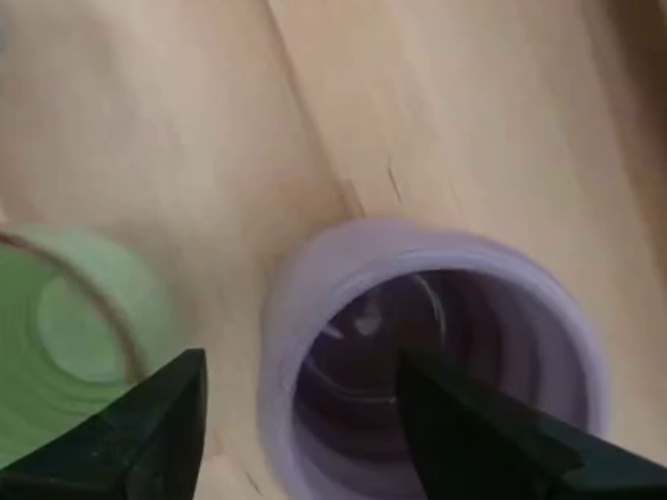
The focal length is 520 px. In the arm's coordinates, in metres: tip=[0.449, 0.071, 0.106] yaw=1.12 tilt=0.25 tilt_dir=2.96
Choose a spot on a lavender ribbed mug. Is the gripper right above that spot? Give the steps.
Lavender ribbed mug: pixel (464, 305)
Where the gripper would land: (309, 367)
Offset right in the picture ≈ 0.058 m
Offset up in the picture ≈ 0.000 m
Picture right, in the arm's axes = (cos(yaw), sin(yaw)) = (cos(1.12), sin(1.12)) = (0.436, 0.900)
Picture up, in the arm's axes = (-sin(yaw), cos(yaw)) = (-0.900, 0.436)
Move = offset right × picture right + offset up × picture up = 0.058 × (0.436, 0.900) + 0.000 × (-0.900, 0.436) = (0.025, 0.052) m
New position = tip + move = (0.449, 0.071) + (0.025, 0.052) = (0.474, 0.123) m
Length of the move = √(0.025² + 0.052²) = 0.058 m
Lined up (within 0.02 m)? 0.058 ≥ 0.02, so no
